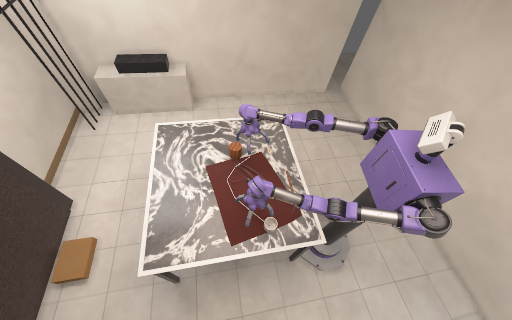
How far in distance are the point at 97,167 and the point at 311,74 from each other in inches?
119.60

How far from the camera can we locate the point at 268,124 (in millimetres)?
1909

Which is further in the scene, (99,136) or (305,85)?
(305,85)

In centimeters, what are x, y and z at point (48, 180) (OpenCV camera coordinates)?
(-212.8, 21.0, 217.1)

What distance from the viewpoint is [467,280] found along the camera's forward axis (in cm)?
193.0

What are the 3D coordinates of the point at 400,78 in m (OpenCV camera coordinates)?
(1.639, -0.924, 2.401)

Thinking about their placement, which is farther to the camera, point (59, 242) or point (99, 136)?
point (99, 136)

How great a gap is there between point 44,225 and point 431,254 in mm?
3528

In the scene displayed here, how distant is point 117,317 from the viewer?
5.352ft

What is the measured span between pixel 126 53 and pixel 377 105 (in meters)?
3.161

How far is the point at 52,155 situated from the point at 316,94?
3.520m

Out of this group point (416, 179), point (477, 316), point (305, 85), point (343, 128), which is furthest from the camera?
point (305, 85)

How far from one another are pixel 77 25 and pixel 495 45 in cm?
369.5

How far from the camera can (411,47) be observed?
2234mm

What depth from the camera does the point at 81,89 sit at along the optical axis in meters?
2.461

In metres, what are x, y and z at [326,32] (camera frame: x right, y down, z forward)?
(0.894, -1.618, 2.687)

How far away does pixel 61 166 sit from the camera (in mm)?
2326

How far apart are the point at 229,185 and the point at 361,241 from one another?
1543 millimetres

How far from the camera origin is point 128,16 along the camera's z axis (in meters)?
2.179

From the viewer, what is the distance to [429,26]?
2.033 metres

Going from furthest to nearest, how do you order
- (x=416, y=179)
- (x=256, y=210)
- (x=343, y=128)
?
1. (x=256, y=210)
2. (x=343, y=128)
3. (x=416, y=179)

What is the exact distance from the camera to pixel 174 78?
2557 millimetres

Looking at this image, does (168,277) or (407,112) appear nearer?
(168,277)
